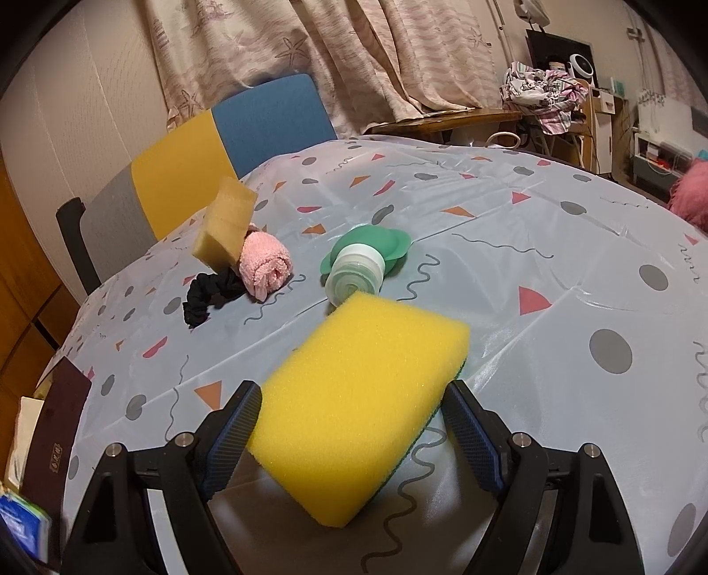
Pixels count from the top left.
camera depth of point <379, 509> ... 0.09 m
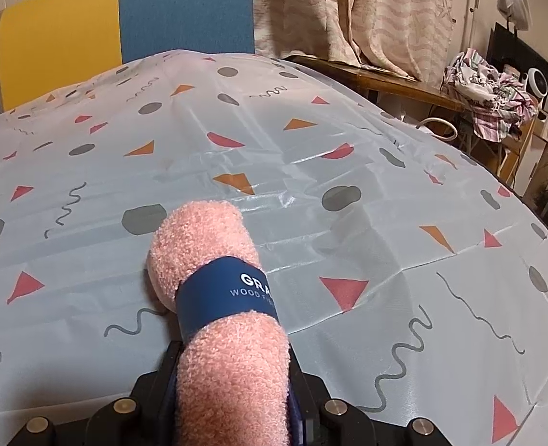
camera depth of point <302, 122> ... 0.32 m
